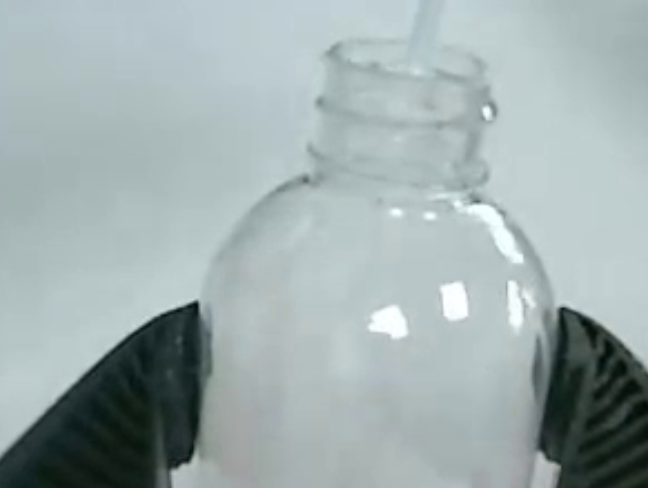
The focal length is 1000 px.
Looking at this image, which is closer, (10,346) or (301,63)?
(10,346)

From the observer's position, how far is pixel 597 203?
368mm

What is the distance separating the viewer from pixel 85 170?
1.235 feet

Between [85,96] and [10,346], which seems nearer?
[10,346]

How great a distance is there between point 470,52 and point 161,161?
0.533ft

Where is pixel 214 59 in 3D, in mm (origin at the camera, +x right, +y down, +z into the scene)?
(-49, -82, 448)

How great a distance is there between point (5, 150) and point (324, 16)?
0.174 metres

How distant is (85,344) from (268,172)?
105 millimetres

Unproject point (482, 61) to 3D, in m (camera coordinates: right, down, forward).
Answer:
(0.072, -0.083, 0.451)

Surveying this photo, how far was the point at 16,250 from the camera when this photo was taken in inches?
13.30

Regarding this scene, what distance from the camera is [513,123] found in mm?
412

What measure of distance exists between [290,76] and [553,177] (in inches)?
5.01

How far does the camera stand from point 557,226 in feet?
1.174

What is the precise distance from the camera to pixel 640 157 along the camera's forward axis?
1.294 ft

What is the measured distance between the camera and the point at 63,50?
1.476 ft

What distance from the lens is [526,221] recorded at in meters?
0.358
